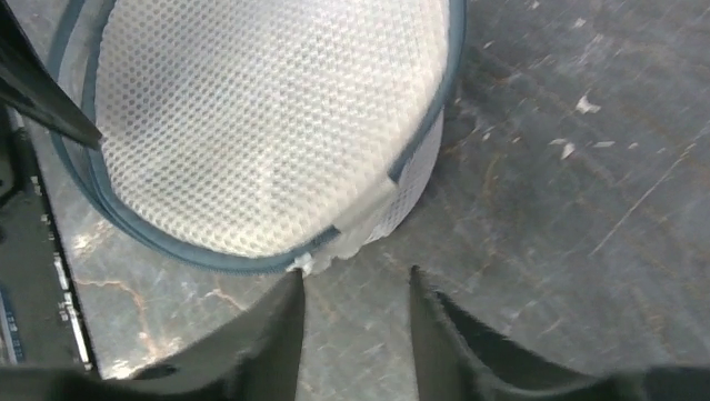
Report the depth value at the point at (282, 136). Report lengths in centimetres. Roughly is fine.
About 17 centimetres.
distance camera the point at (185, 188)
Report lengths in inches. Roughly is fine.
About 7 inches.
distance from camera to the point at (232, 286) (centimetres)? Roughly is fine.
About 30 centimetres.
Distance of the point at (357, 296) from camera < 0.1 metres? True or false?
False.
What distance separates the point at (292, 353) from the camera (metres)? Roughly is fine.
About 0.11 metres.
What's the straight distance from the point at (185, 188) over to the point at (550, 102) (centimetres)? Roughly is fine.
About 19 centimetres.
